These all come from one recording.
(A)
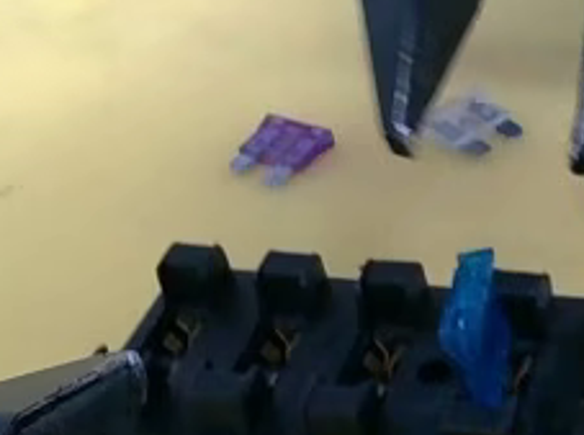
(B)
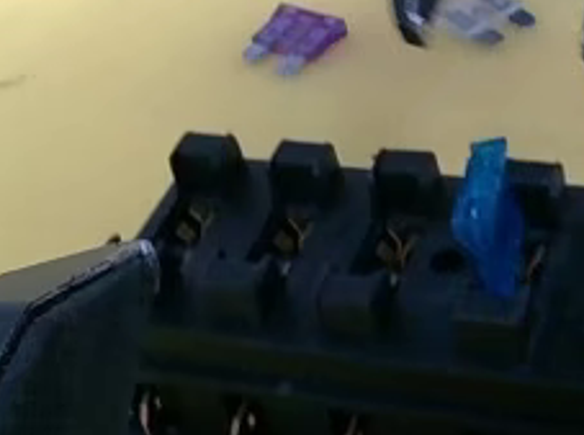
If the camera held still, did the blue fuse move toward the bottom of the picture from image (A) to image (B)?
no
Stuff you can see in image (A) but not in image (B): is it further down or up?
up
